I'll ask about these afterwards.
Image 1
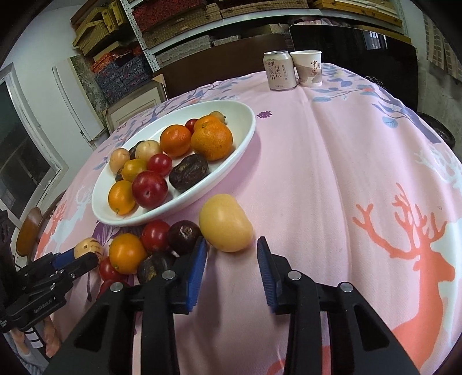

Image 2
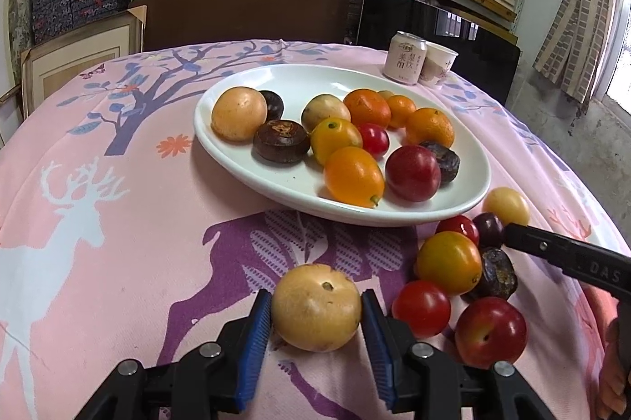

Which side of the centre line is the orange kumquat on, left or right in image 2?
right
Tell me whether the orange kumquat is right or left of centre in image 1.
left
